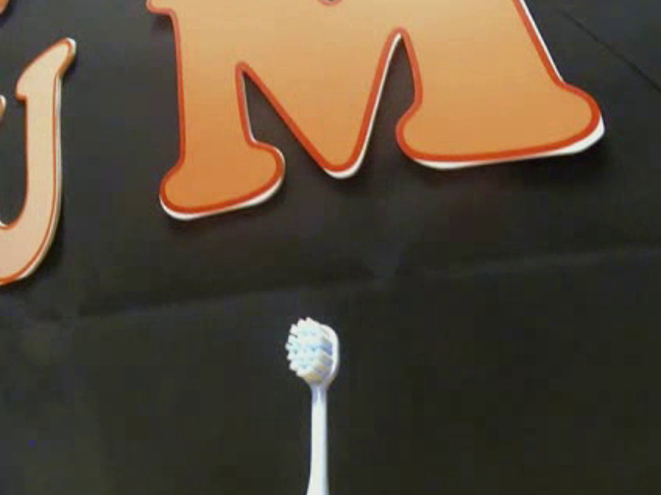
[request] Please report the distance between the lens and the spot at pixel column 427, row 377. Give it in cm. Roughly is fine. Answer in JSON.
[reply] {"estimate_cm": 36}
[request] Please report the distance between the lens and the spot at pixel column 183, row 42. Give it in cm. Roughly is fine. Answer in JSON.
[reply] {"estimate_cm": 43}
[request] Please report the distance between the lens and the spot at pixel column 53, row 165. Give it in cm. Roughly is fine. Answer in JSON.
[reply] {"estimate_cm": 49}
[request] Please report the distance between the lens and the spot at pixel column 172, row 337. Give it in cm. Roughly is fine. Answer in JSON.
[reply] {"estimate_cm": 43}
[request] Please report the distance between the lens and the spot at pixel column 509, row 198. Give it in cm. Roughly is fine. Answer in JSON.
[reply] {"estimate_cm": 35}
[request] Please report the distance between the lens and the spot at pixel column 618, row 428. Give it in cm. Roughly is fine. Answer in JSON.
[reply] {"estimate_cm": 31}
